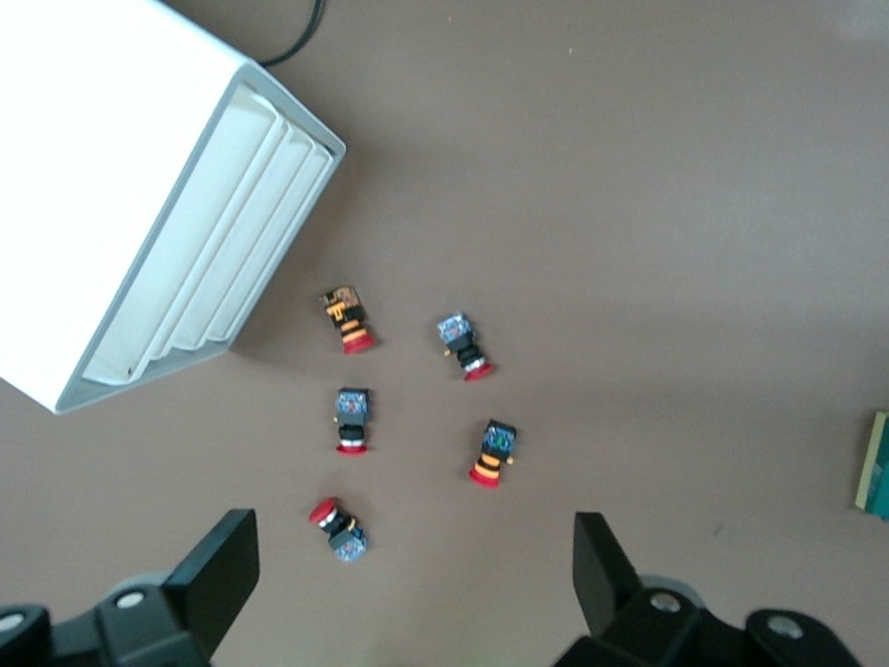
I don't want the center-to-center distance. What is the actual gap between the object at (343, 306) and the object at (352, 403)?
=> 0.045 m
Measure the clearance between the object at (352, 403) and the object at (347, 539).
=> 0.069 m
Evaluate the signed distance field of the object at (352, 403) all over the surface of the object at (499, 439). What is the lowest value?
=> 0.130 m
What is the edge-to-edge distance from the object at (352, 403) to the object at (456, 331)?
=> 0.105 m
